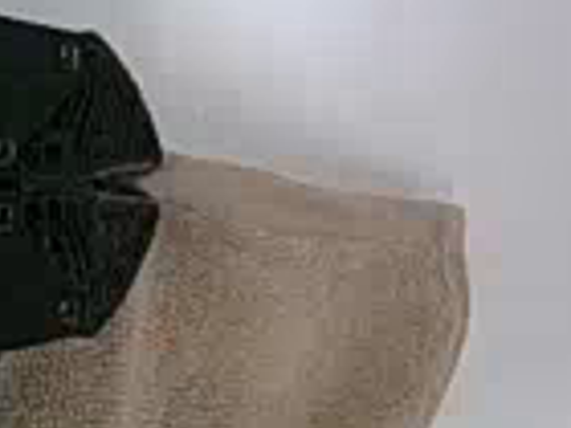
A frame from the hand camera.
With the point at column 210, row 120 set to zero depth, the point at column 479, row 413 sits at nine centimetres.
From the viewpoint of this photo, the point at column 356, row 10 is thirty centimetres away.
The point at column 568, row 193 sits thirty-nine centimetres from the camera.
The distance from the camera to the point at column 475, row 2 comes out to thirty-four centimetres.
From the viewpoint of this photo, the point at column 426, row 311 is thirty-one centimetres away.
